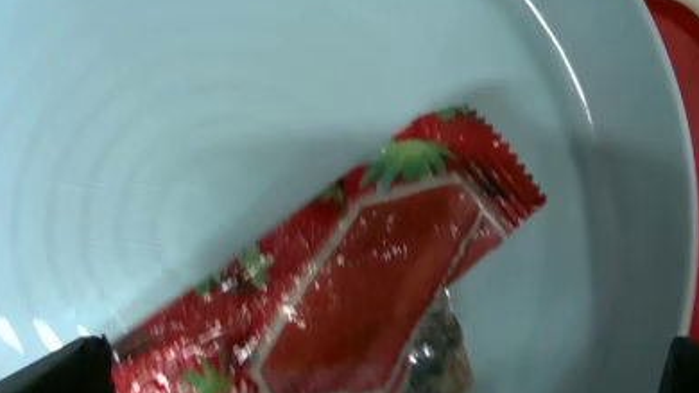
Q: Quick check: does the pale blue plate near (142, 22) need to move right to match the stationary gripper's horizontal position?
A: Yes.
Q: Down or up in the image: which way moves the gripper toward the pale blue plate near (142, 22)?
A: up
